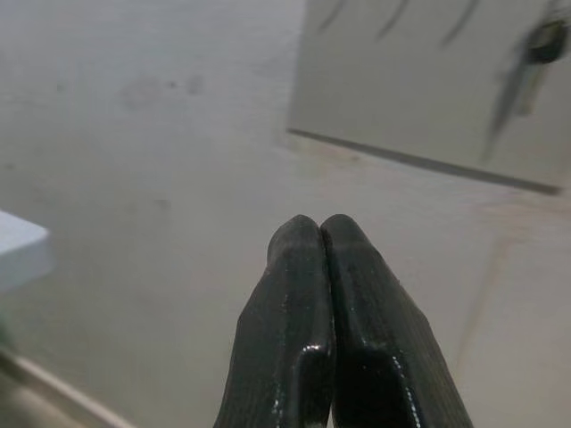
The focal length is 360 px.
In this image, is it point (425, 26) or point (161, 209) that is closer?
point (425, 26)

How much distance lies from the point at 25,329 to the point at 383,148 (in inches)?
37.17

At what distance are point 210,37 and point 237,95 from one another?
81mm

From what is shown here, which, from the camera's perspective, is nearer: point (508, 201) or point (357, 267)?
point (357, 267)

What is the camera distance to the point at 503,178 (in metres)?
0.365

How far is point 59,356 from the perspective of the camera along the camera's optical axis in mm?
849

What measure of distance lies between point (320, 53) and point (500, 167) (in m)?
0.226

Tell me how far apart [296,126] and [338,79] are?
74 mm

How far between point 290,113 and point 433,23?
17.7cm

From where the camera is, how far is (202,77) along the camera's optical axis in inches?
18.84

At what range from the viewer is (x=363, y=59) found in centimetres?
38.7

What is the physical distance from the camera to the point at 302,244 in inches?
3.02

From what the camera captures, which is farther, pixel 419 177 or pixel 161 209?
pixel 161 209

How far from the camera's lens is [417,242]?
421mm

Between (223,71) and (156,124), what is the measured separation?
14.1 centimetres

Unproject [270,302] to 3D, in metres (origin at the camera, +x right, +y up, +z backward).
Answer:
(-0.003, -0.016, -0.063)

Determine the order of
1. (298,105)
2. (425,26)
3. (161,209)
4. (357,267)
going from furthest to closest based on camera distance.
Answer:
(161,209)
(298,105)
(425,26)
(357,267)

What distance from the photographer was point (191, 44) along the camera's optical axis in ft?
1.547

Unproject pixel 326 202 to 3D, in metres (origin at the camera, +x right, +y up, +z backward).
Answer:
(0.051, 0.010, -0.454)

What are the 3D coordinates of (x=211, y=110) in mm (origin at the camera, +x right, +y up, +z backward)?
(-102, 136, -488)

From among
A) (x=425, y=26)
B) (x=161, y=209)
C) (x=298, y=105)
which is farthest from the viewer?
(x=161, y=209)

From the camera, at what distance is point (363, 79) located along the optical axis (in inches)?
15.47

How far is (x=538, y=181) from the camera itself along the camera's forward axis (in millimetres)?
354
